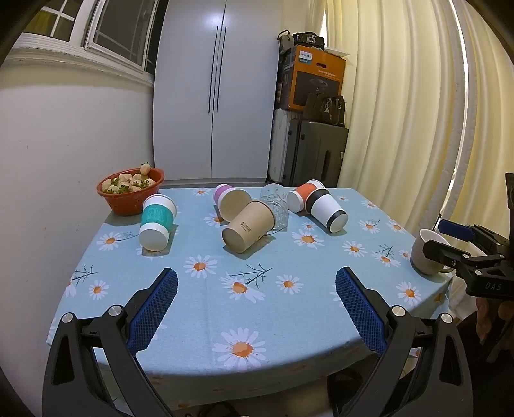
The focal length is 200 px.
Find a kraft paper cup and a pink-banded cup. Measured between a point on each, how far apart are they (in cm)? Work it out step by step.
Kraft paper cup: pixel (249, 226), depth ~ 33.5 cm
Pink-banded cup: pixel (232, 203), depth ~ 41.3 cm
Offset in the image plane ~ 5.9 cm
Depth offset = 41.3 - 33.5 = 7.8 cm
Total distance = sqrt(offset in the image plane**2 + depth offset**2) = sqrt(5.9**2 + 7.8**2) = 9.8 cm
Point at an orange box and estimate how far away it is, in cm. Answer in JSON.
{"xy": [316, 79], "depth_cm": 117.7}
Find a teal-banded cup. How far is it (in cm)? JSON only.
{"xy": [157, 223], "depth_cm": 30.8}
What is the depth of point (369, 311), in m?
0.069
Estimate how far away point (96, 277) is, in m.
0.237
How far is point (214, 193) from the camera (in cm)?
46.5
